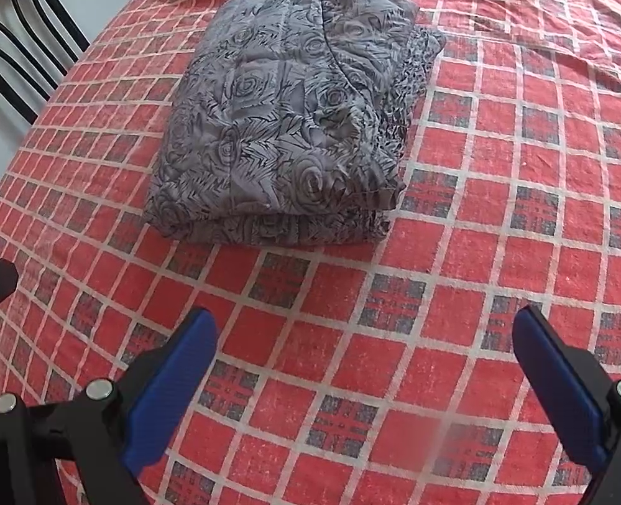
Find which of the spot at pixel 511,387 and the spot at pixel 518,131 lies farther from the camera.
the spot at pixel 518,131
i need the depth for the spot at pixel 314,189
246mm
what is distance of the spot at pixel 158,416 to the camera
87mm
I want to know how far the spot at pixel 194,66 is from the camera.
327mm
